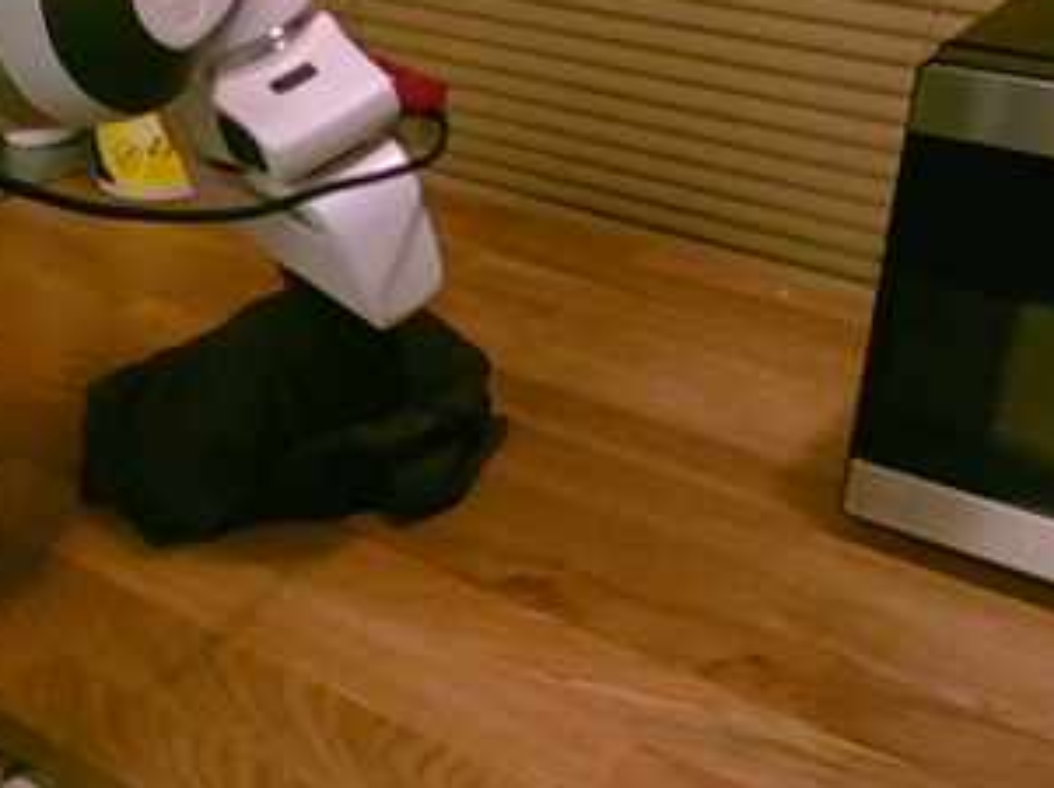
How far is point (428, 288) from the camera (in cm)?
59.5
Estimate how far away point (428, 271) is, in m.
0.59
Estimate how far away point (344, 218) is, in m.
0.57
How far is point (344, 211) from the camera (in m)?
0.57
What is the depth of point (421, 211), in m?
0.58
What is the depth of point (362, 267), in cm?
57.6
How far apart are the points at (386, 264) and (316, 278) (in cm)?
6.6
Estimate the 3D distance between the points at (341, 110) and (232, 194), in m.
0.14
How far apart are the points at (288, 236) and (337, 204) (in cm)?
7.9
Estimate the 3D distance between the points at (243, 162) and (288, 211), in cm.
5.2
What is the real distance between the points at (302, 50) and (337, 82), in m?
0.03
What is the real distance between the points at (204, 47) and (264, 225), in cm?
16.3
